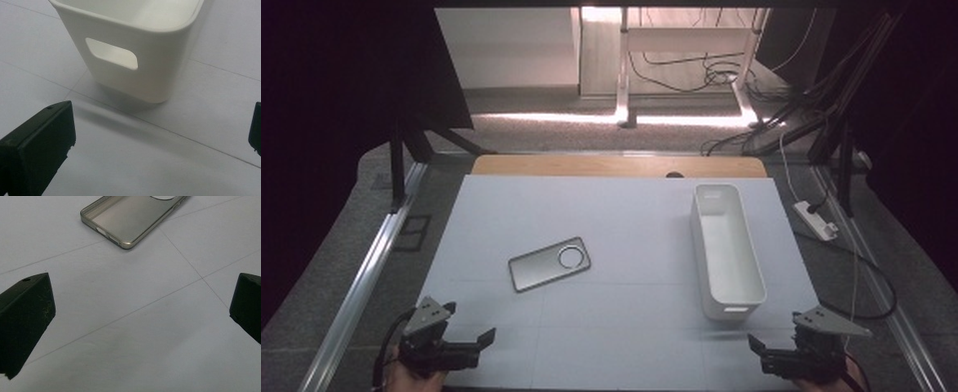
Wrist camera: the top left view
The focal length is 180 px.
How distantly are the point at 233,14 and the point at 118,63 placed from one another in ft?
0.680

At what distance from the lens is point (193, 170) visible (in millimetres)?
145

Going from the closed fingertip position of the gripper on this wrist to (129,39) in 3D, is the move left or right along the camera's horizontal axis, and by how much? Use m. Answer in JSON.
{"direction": "left", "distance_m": 0.019}

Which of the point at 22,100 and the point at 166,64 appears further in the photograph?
the point at 22,100

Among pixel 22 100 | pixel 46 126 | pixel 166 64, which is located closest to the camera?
pixel 46 126

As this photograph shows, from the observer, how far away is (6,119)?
18.7 cm

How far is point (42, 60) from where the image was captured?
0.734 ft

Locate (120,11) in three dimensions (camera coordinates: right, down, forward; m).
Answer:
(-0.013, -0.112, 0.230)

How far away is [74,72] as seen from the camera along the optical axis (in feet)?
0.689

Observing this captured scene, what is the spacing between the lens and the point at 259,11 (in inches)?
9.35

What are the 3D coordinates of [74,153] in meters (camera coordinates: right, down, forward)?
(-0.049, 0.050, 0.163)

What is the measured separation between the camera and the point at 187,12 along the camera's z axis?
244mm

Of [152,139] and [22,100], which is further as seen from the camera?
[22,100]

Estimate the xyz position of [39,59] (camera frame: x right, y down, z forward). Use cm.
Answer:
(-11.0, -4.7, 22.5)

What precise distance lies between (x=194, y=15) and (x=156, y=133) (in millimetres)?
106

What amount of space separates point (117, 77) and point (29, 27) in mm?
180

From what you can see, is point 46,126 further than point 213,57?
No

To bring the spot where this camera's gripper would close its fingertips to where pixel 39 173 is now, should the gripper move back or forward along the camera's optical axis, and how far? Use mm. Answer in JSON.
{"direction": "back", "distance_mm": 47}

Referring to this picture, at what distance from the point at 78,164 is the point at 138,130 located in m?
0.060

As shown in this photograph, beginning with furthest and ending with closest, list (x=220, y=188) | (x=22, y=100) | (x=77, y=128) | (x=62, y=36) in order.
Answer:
(x=62, y=36)
(x=22, y=100)
(x=77, y=128)
(x=220, y=188)

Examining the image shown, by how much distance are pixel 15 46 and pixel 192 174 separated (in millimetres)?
256

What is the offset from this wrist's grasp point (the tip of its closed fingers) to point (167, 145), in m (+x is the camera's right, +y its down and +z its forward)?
(0.016, 0.037, 0.047)

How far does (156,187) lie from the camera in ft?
0.468

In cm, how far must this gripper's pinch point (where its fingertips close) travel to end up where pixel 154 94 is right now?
4.5

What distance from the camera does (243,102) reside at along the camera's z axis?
171 mm

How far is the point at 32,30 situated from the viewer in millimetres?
252

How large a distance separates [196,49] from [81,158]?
0.174m
